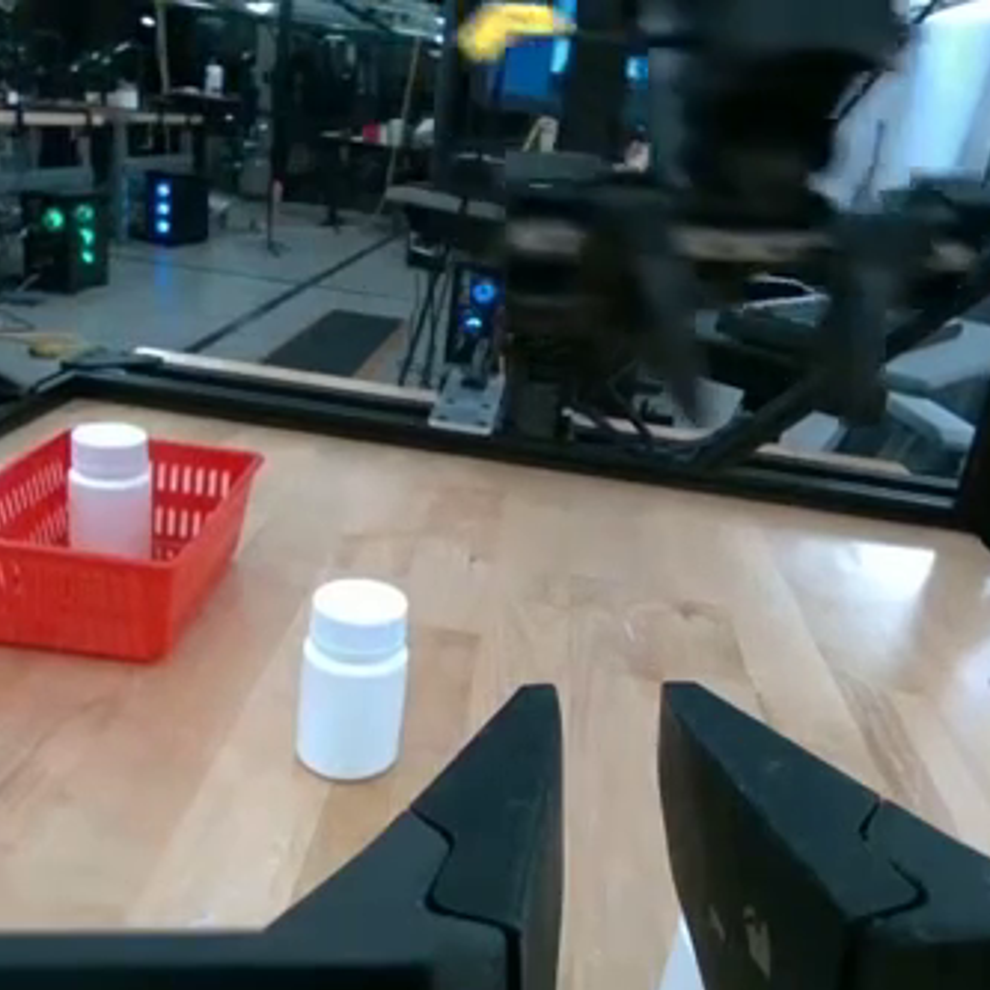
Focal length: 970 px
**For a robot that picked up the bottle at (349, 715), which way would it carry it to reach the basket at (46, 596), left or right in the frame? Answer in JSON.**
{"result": "left"}

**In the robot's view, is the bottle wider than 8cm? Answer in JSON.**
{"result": false}

